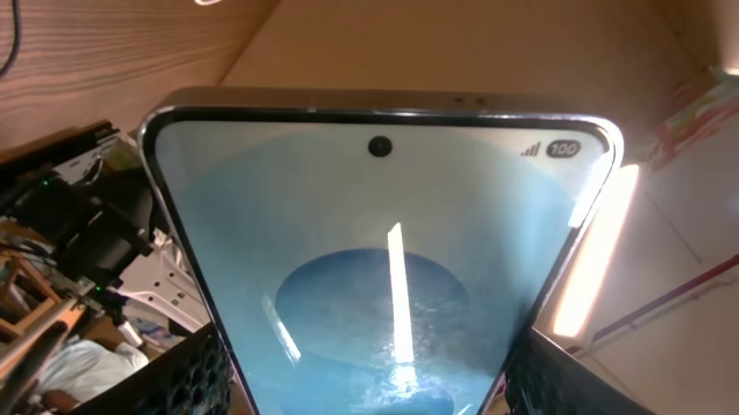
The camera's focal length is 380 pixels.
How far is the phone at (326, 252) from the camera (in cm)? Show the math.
Actual size ≈ 7.3 cm
Edge pixels: (184, 250), (570, 257)
Size in pixels = √((570 - 184)² + (257 - 250)²) = 386 px
Depth = focal length × actual size / size in pixels = 380 × 7.3 / 386 = 7.2 cm
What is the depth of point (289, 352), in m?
0.09
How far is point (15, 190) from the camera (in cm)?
39.6
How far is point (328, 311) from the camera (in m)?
0.08
